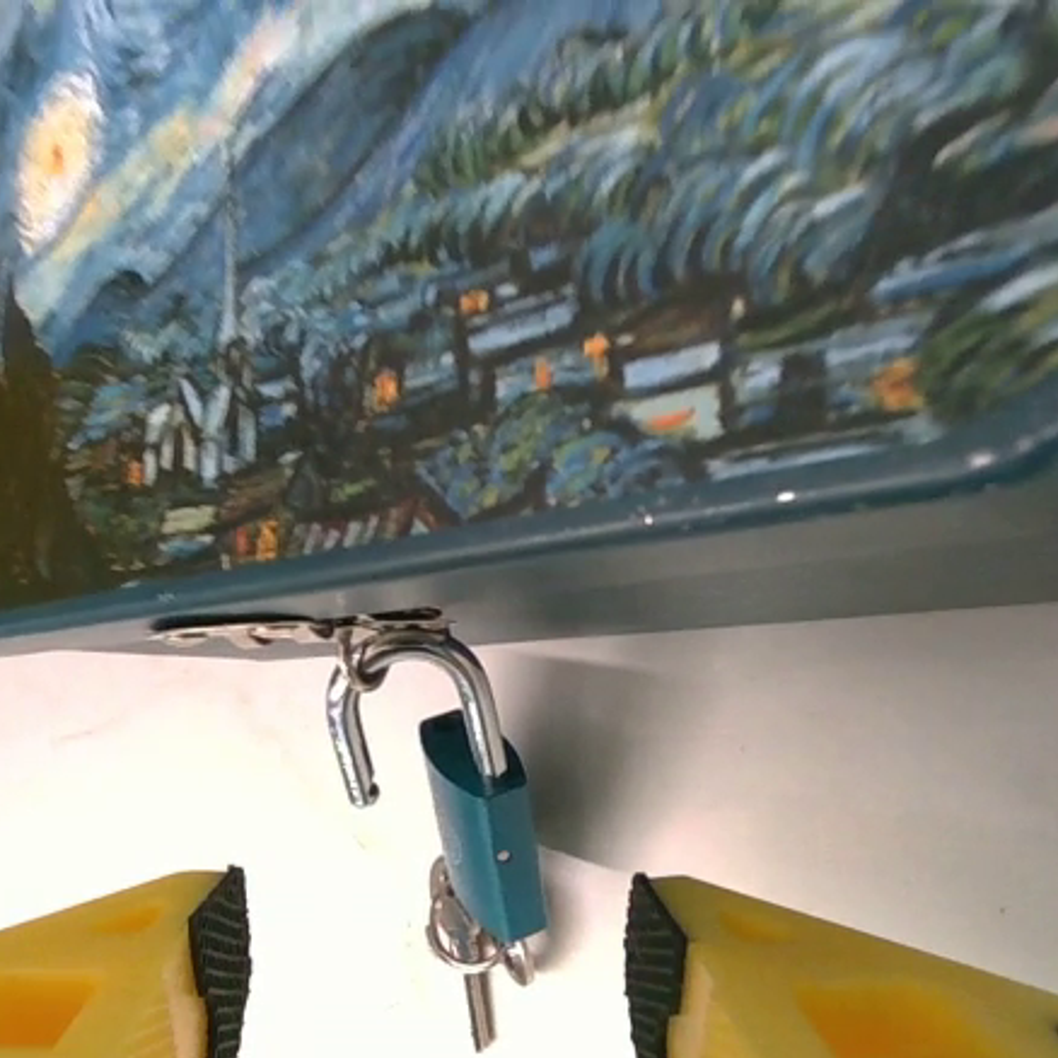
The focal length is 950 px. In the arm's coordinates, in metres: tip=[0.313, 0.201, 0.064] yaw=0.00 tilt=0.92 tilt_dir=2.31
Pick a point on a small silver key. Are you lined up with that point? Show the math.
Small silver key: at (455, 936)
Where the gripper would land if lowered vertically: (679, 869)
Offset right in the image ~ -0.039 m
Offset up in the image ~ -0.013 m
Image right, in the arm's axes = (cos(yaw), sin(yaw)) = (cos(0.00), sin(0.00)) = (1.000, 0.000)
Image up, in the arm's axes = (-sin(yaw), cos(yaw)) = (0.000, 1.000)
Move = offset right * image right + offset up * image up = -0.039 * (1.000, 0.000) + (-0.013) * (0.000, 1.000) = (-0.039, -0.013) m
New position = tip + move = (0.313, 0.201) + (-0.039, -0.013) = (0.274, 0.188) m
Distance to move = sqrt((-0.039)**2 + (-0.013)**2) = 0.041 m
Lined up (within 0.02 m)? 0.041 >= 0.02, so no
